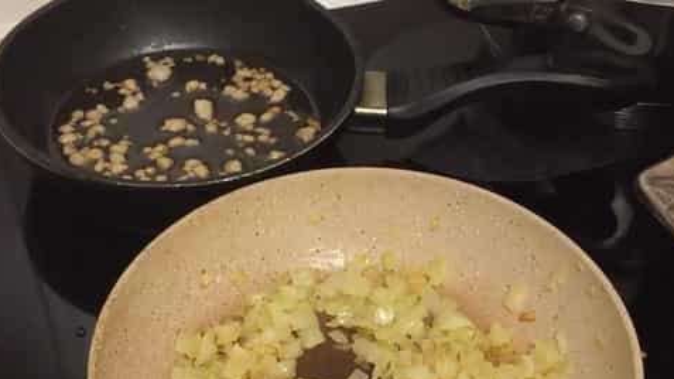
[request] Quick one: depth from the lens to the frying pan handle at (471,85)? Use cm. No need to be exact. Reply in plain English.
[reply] The depth of the frying pan handle at (471,85) is 82cm.
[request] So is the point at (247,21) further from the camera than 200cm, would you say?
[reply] No.
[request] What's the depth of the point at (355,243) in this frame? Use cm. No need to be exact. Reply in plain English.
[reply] Along the camera's viewing axis, the point at (355,243) is 82cm out.
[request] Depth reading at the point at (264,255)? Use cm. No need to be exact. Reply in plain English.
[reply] The point at (264,255) appears at a camera distance of 81cm.
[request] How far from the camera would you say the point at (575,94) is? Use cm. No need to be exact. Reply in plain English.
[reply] The camera is separated from the point at (575,94) by 83cm.
